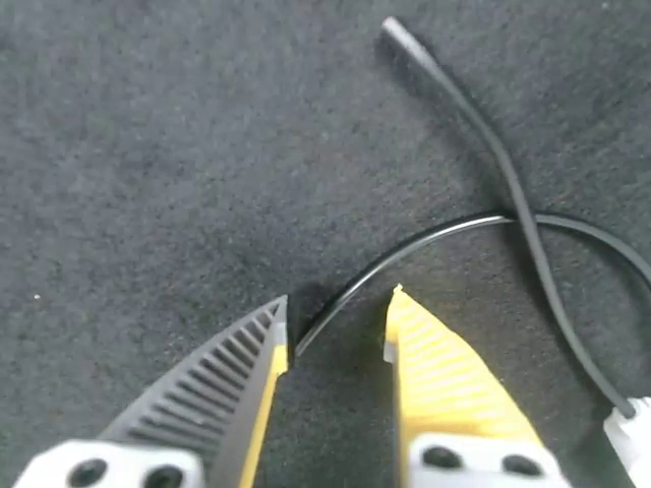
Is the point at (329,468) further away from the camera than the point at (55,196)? yes
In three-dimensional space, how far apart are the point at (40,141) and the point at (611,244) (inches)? about 6.3 inches
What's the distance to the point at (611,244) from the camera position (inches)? about 5.2 inches
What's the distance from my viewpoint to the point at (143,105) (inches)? about 4.7 inches
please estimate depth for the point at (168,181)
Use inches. about 5.0 inches
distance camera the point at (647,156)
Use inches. about 5.0 inches
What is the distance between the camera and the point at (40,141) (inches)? about 4.8 inches
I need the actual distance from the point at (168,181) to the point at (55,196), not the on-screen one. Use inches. about 1.2 inches
